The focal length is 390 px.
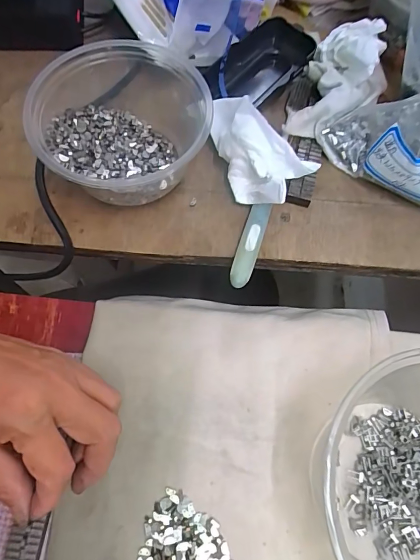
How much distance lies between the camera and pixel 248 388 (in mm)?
264

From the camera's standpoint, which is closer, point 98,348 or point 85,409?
point 85,409

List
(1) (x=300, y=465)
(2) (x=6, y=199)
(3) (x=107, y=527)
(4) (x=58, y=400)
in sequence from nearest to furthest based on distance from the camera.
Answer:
(4) (x=58, y=400) < (3) (x=107, y=527) < (1) (x=300, y=465) < (2) (x=6, y=199)

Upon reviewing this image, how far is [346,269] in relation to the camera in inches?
10.83

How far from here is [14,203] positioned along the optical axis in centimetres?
28.0

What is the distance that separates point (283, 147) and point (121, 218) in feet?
0.406

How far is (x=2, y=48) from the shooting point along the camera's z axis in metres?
0.329

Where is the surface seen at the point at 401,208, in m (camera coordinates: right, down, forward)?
(0.142, -0.053, 0.287)

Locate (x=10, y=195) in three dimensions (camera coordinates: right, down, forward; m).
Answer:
(-0.146, -0.062, 0.283)

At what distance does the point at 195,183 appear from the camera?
291mm

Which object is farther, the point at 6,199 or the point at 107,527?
the point at 6,199

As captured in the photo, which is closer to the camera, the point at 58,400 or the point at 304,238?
the point at 58,400

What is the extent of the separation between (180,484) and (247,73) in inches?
12.48

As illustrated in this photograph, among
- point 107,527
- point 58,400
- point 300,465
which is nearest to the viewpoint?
point 58,400

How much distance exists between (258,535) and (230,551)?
19 mm

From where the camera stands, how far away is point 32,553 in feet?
0.721

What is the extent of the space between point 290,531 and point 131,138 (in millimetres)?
283

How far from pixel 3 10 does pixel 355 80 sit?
0.870 feet

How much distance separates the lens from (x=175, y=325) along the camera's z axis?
28.3cm

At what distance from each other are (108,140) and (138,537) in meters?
0.256

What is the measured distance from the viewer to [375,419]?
0.871 ft

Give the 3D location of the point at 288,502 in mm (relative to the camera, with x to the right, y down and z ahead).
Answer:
(50, 141, 246)

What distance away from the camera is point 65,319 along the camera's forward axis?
28.9 cm
